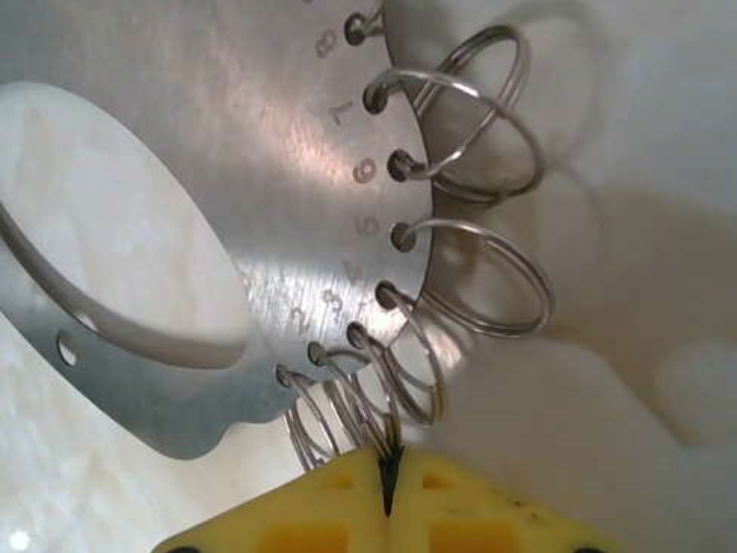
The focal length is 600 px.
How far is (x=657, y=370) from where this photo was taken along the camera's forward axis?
0.076 meters

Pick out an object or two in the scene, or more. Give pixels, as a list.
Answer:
- large flat silver-grey metal keyring (192, 88)

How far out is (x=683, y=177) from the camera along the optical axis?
0.070m

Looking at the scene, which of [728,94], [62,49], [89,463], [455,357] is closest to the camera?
[728,94]

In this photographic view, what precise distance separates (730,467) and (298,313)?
0.068 m

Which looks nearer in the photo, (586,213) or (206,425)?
(586,213)

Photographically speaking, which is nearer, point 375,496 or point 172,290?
point 375,496

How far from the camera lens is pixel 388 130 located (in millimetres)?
86

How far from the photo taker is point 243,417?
0.120 m

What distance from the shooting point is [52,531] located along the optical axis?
181 mm

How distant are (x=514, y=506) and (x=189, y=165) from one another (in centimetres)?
8.1

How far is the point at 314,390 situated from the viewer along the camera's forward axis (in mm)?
110

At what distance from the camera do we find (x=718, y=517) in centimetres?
7.6

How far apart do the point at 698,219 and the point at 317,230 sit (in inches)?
2.18

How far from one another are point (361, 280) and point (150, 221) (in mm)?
57

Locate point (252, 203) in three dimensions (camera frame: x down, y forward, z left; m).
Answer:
(-0.013, 0.104, 0.020)

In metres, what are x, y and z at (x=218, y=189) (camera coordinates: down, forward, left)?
(-0.016, 0.109, 0.027)

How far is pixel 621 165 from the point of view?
74 mm
